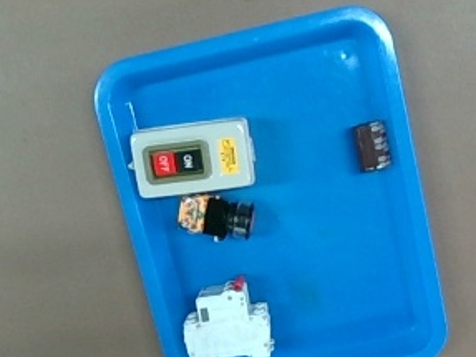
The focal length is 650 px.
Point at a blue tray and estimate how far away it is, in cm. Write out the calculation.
Pixel: (337, 254)
Edge pixels: (132, 242), (419, 178)
Apparent span = sqrt((419 - 132)^2 + (242 - 178)^2) = 294 px
True span ≈ 26.3 cm
Distance = focal length * true span / apparent span = 650 * 26.3 / 294 = 58.1 cm
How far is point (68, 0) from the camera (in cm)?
56.7
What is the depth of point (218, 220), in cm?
57.6
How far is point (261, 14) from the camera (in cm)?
56.9
